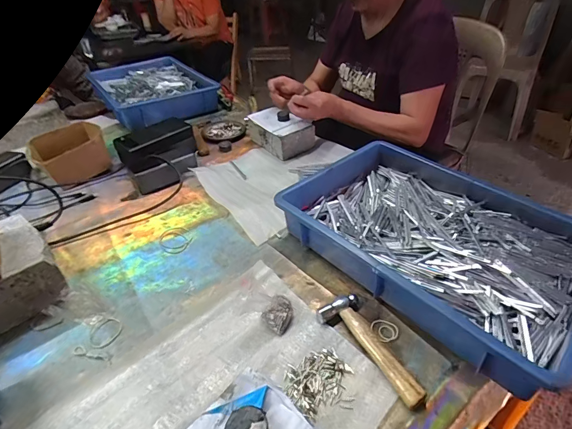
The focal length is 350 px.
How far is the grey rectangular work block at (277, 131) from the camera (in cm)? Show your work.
Opposite edges: (245, 117), (313, 146)
Actual size ≈ 18.2 cm
Size in the image = √((313 − 245)² + (146 − 117)²) = 74 px
Depth = focal length × actual size / size in the image = 350 × 18.2 / 74 = 86.1 cm
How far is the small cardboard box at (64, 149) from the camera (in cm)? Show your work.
Opposite edges: (31, 161), (103, 135)
Actual size ≈ 16.8 cm
Size in the image = √((103 − 31)² + (161 − 135)²) = 77 px
Depth = focal length × actual size / size in the image = 350 × 16.8 / 77 = 76.4 cm
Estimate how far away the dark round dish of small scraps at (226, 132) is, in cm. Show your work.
Opposite edges: (201, 133), (246, 129)
Actual size ≈ 12.0 cm
Size in the image = √((246 − 201)² + (133 − 129)²) = 45 px
Depth = focal length × actual size / size in the image = 350 × 12.0 / 45 = 93.3 cm
